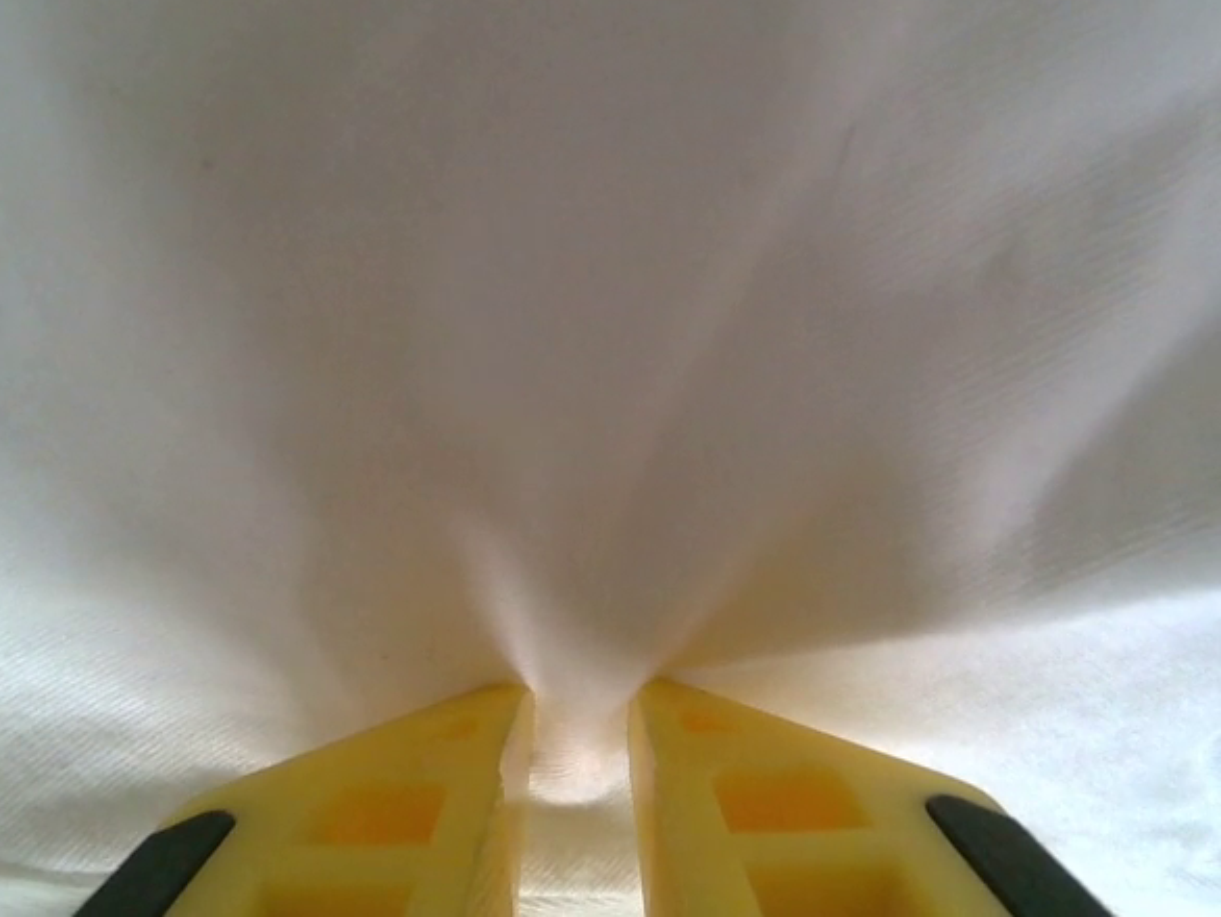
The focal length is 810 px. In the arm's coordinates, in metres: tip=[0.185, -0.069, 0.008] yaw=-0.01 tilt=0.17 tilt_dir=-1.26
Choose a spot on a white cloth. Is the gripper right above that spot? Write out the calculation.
White cloth: at (413, 311)
Spot straight below the gripper: (577, 715)
Gap right in the image ~ -0.012 m
Gap up in the image ~ 0.053 m
Image right, in the arm's axes = (cos(yaw), sin(yaw)) = (cos(-0.01), sin(-0.01)) = (1.000, -0.010)
Image up, in the arm's axes = (-sin(yaw), cos(yaw)) = (0.010, 1.000)
Move = gap right * image right + gap up * image up = -0.012 * (1.000, -0.010) + 0.053 * (0.010, 1.000) = (-0.011, 0.053) m
Goal = tip + move = (0.185, -0.069) + (-0.011, 0.053) = (0.174, -0.016) m
Distance to move = sqrt((-0.011)**2 + 0.053**2) = 0.054 m
Lined up (within 0.02 m)? 0.054 >= 0.02, so no
